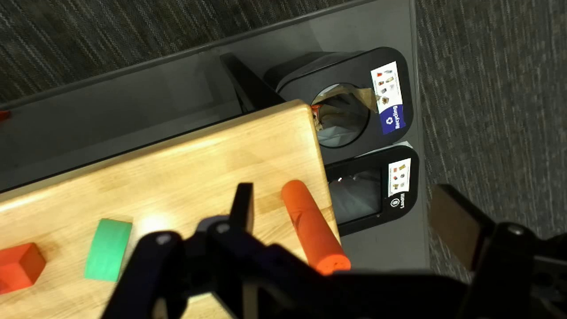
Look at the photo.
distance the red block seen at [22, 266] to the spot at pixel [30, 95]	107 cm
greater camera distance (the spot at pixel [322, 15], the spot at pixel [232, 135])	the spot at pixel [322, 15]
camera range to the red block seen at [22, 266]	36 cm
the spot at pixel [408, 161] distance from viewpoint	110 cm
the spot at pixel [286, 110] distance from lens	41 cm
